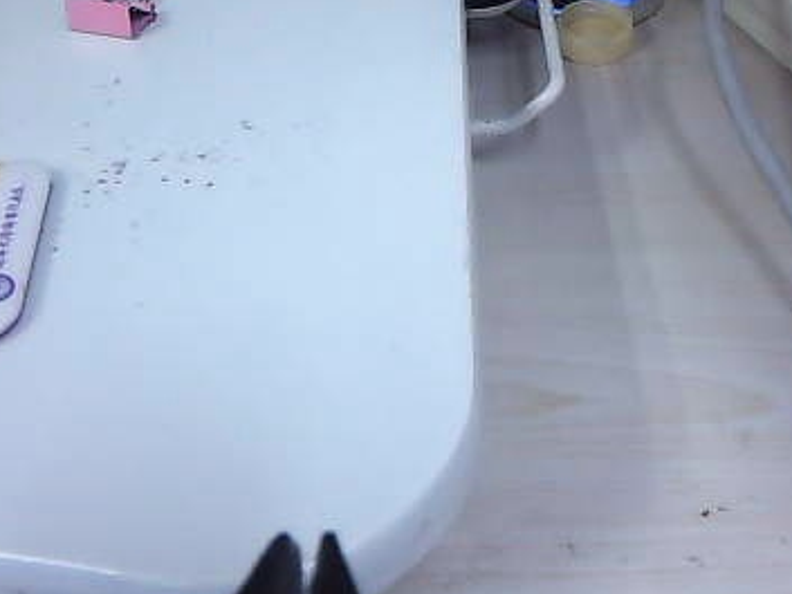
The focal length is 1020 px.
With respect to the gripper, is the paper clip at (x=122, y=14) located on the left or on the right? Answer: The answer is left.
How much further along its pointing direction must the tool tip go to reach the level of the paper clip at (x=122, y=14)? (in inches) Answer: About 10.0 in.
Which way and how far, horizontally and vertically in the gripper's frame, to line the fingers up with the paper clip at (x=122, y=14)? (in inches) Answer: The gripper should go 3.7 in left and 2.3 in down.
